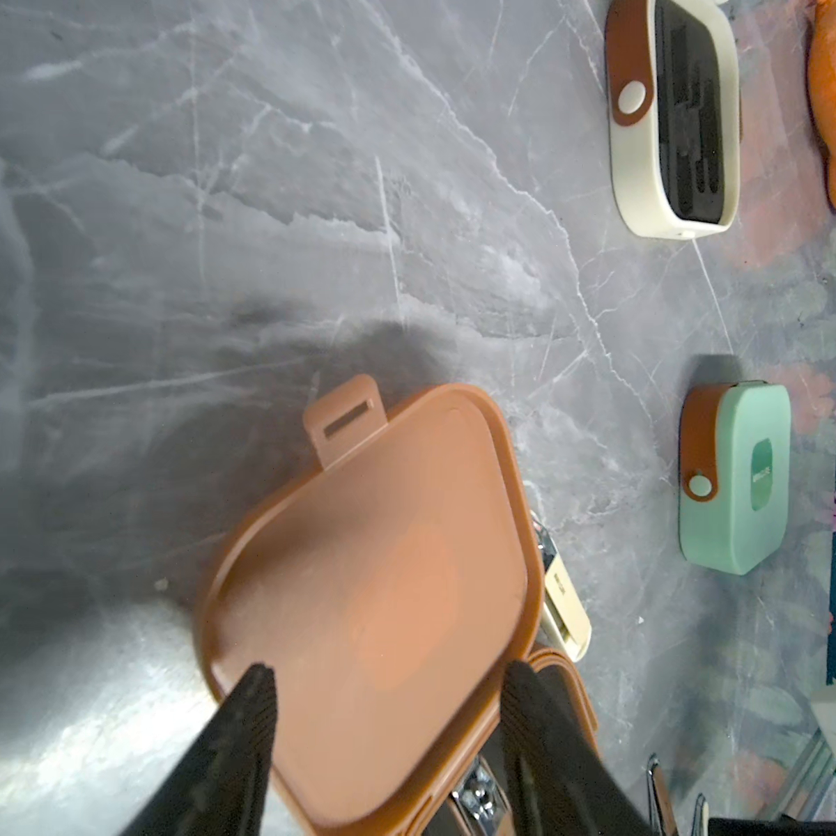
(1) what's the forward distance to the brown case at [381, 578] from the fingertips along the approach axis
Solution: 0.036 meters
